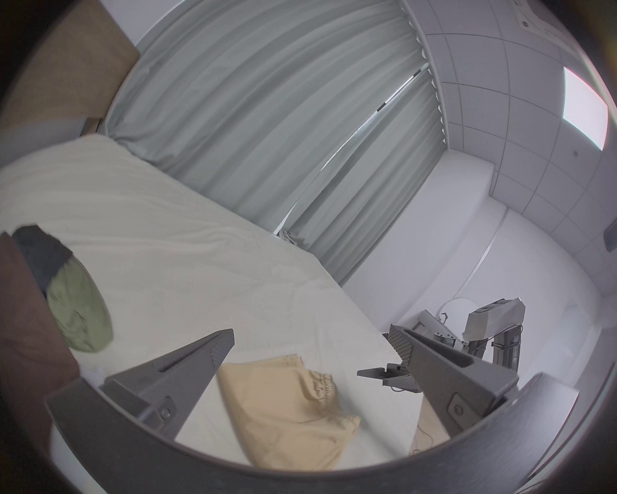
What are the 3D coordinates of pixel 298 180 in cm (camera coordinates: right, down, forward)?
(-7.9, -51.1, 122.1)

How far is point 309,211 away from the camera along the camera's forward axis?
4.786ft

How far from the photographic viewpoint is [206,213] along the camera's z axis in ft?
2.485

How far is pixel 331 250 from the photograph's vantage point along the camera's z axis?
189.6cm

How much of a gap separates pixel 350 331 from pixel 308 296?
278 mm

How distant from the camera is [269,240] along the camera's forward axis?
3.704 feet

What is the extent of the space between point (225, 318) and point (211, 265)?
0.650 ft

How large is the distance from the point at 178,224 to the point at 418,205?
2.525m

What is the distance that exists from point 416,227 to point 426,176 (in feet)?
2.671

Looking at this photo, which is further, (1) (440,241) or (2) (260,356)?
(1) (440,241)

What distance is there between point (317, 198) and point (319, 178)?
0.641 ft

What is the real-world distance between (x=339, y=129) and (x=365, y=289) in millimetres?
1833

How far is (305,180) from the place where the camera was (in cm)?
124.8

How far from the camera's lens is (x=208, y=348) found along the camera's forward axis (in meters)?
0.065

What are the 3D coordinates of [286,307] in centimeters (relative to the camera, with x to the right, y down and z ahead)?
(-8.1, 21.8, 58.3)

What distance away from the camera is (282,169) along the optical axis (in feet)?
3.659

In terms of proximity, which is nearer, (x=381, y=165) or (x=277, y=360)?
(x=277, y=360)

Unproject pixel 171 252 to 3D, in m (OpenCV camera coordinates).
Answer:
(-0.378, 0.016, 0.383)

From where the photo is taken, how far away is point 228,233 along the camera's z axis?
76.5 cm

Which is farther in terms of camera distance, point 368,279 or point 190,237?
point 368,279

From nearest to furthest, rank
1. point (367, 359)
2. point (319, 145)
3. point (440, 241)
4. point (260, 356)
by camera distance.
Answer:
point (260, 356), point (367, 359), point (319, 145), point (440, 241)

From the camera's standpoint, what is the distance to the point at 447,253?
1709 millimetres

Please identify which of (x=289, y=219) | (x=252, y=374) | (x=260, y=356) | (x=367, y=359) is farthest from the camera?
(x=289, y=219)
